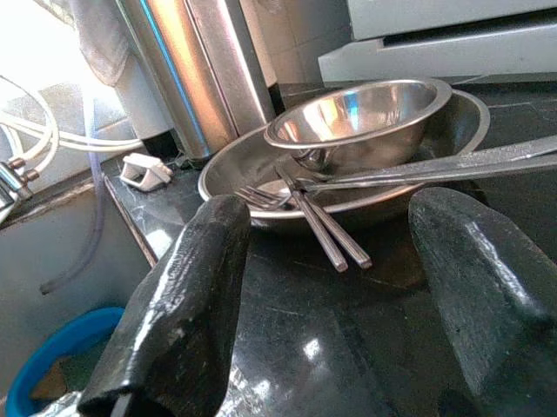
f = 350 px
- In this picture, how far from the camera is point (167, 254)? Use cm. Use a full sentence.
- Along the camera's viewing axis, point (167, 254) is 6.7cm out.
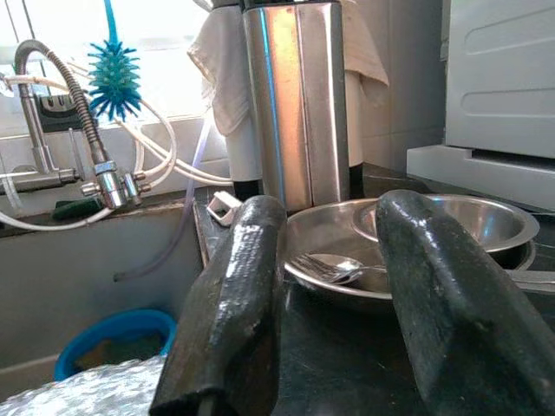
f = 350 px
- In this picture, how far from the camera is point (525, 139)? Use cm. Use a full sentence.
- Along the camera's viewing axis, point (525, 139) is 42.3cm out.
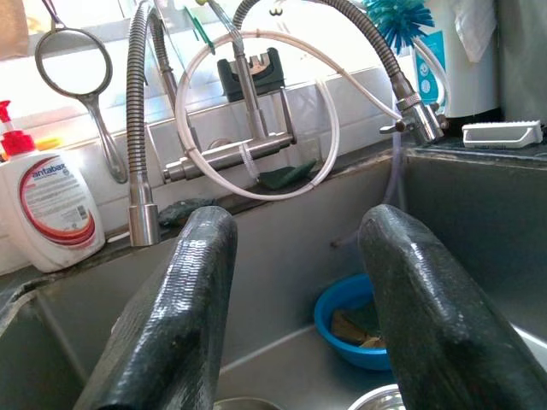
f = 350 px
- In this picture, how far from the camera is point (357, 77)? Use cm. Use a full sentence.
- Along the camera's viewing axis, point (357, 77) is 54.4cm out.
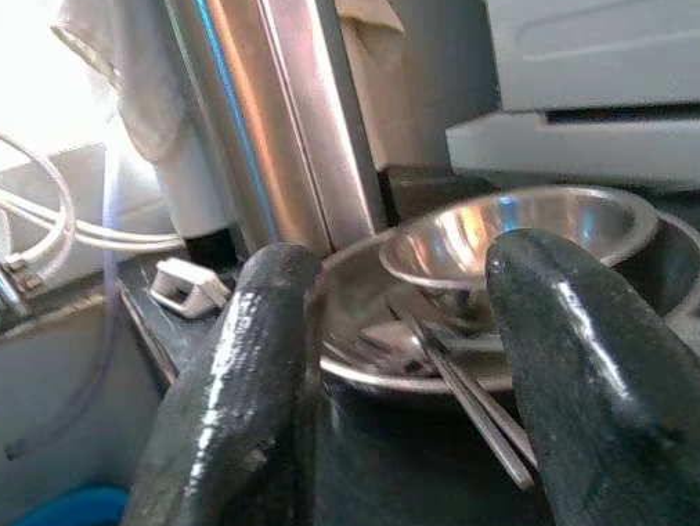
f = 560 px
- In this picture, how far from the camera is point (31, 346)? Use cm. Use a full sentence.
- Along the camera's viewing axis, point (31, 346) is 47.2cm out.
